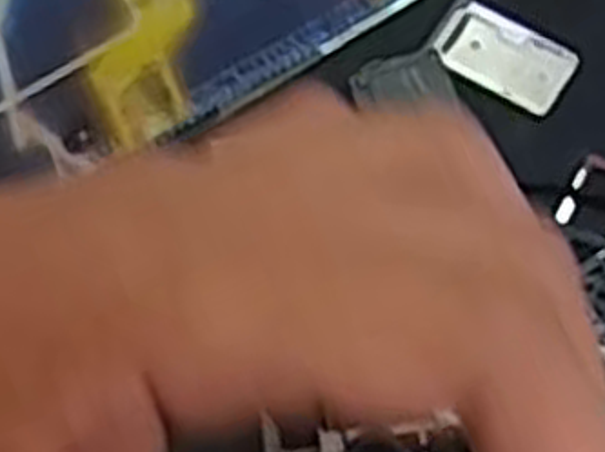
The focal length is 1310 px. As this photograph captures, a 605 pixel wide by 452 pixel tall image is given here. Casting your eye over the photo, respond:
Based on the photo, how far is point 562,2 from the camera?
29.9 cm

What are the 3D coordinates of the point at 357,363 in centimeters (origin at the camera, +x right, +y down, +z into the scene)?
(0.6, 1.6, 15.1)

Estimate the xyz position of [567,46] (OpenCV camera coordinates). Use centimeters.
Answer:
(6.0, -4.0, 29.4)

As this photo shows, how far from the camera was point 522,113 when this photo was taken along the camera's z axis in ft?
0.953

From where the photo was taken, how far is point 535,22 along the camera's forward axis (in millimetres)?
298

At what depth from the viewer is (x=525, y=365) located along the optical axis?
15.0 centimetres

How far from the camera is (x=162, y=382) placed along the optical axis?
15.0 cm

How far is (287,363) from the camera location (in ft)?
0.495

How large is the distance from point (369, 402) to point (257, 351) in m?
0.015

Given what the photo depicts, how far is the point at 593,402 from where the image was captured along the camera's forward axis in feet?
0.510

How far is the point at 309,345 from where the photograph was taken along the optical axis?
0.151 m

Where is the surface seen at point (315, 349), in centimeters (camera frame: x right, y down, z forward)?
(0.1, 1.4, 15.1)

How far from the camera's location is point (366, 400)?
0.153 meters
